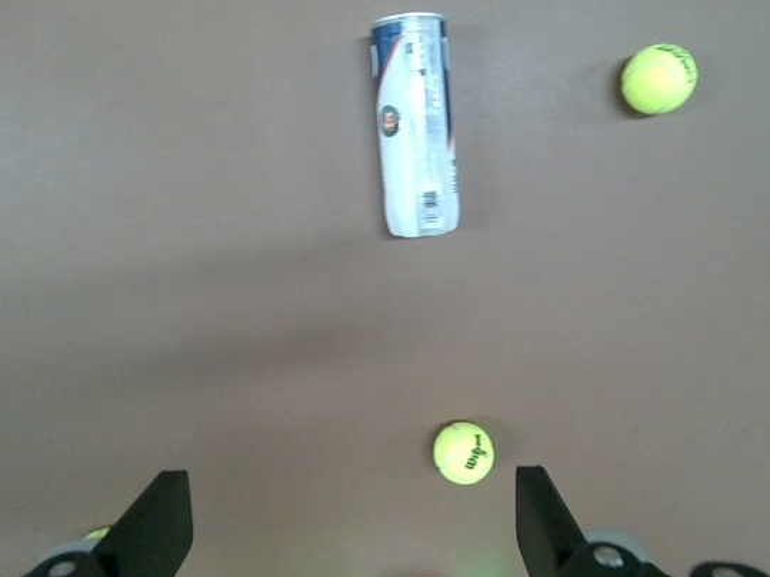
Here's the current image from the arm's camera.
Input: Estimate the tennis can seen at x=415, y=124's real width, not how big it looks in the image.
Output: 71 millimeters.
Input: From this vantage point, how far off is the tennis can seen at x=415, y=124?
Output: 528 millimeters.
